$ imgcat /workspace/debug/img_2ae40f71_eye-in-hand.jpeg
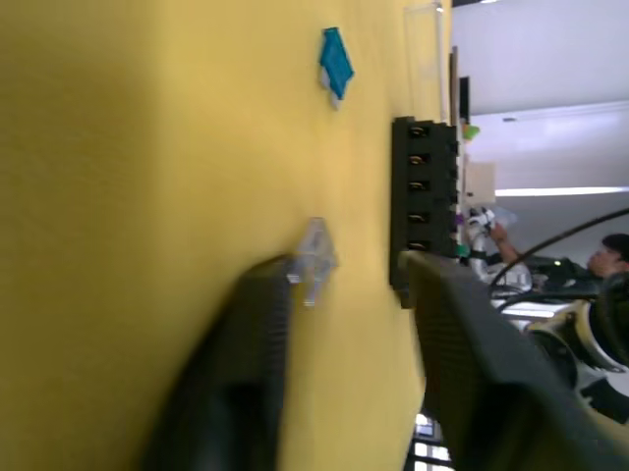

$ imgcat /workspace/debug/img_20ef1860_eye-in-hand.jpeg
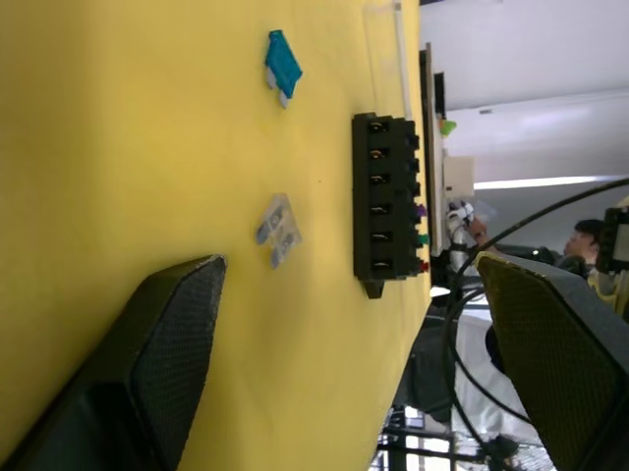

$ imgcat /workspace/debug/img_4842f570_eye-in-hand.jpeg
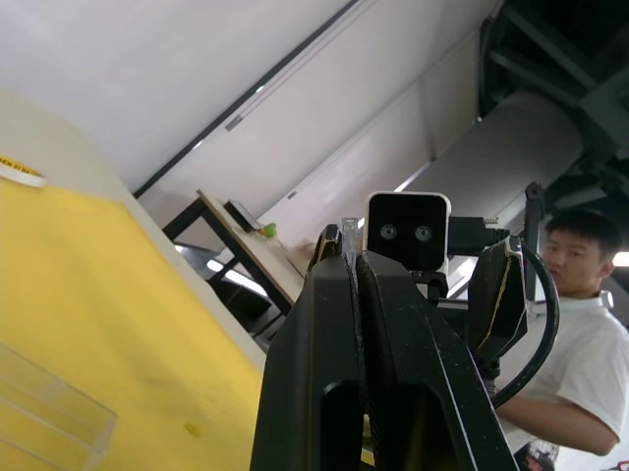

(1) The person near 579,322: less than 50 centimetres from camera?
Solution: No.
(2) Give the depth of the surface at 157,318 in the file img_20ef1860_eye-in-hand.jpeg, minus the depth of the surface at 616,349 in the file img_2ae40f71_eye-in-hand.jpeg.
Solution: -24.6 centimetres.
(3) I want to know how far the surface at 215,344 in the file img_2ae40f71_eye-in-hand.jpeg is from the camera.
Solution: 6.2 centimetres.
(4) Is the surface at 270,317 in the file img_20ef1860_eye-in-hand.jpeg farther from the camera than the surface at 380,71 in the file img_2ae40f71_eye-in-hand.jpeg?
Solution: No.
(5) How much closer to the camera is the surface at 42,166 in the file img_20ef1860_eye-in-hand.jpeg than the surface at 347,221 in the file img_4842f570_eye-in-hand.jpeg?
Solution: 5.2 centimetres.
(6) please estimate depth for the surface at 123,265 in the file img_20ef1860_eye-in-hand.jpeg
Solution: 6.7 centimetres.
